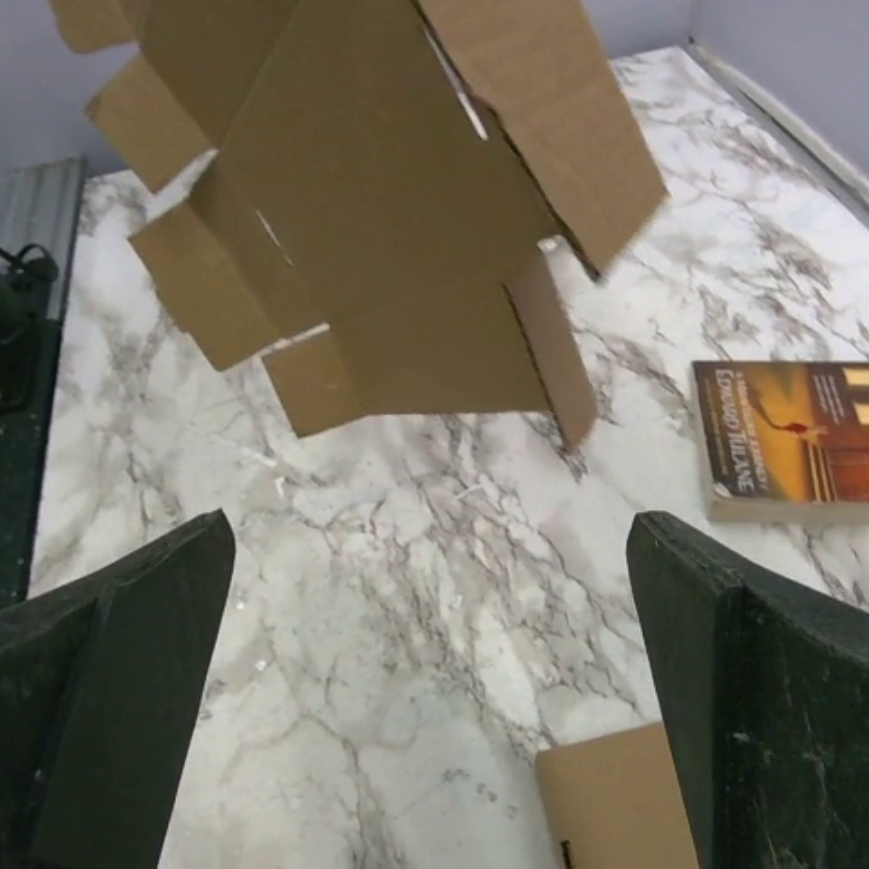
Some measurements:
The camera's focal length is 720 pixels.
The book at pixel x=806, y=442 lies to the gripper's right.
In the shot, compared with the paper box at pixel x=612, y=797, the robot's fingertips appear higher.
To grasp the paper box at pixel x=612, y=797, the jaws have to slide right.
